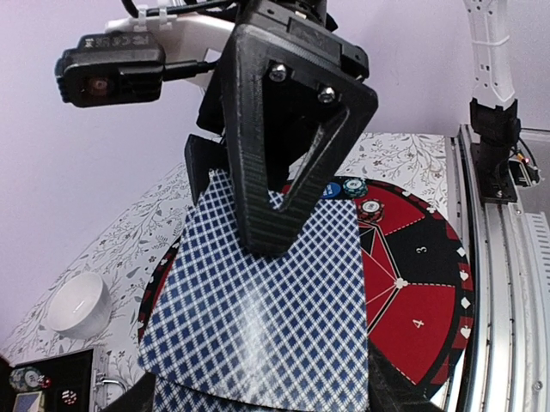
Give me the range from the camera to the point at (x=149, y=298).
42 centimeters
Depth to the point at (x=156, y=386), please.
6 centimeters
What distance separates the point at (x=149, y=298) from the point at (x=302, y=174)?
41 centimeters
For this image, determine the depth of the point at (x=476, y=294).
29 centimeters
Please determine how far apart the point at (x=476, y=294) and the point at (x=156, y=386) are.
37 centimeters
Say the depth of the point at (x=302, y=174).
10 centimeters
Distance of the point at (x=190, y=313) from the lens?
7 centimeters
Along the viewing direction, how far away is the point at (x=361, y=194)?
49 centimeters
